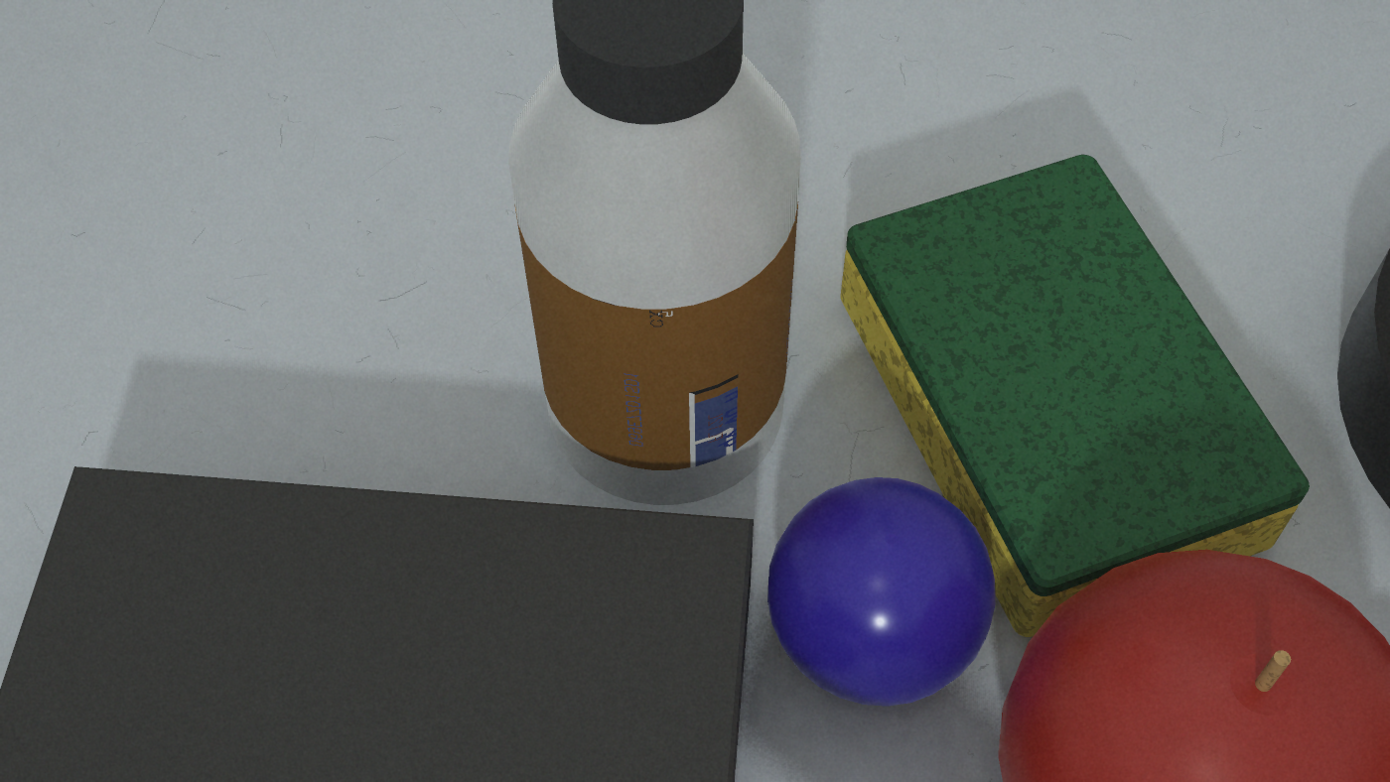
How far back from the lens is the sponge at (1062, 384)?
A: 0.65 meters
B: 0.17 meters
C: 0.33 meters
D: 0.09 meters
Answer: C
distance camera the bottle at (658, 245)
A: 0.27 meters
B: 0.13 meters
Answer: A
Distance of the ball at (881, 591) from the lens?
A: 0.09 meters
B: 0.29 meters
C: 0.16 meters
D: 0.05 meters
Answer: B
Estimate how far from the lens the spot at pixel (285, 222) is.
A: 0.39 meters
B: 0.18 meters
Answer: A
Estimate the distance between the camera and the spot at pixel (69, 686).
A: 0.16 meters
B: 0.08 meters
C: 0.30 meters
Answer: C
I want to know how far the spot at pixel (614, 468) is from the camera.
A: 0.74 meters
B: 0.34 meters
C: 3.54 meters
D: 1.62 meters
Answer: B
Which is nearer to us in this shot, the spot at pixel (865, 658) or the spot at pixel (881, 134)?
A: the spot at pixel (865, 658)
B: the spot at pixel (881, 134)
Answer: A
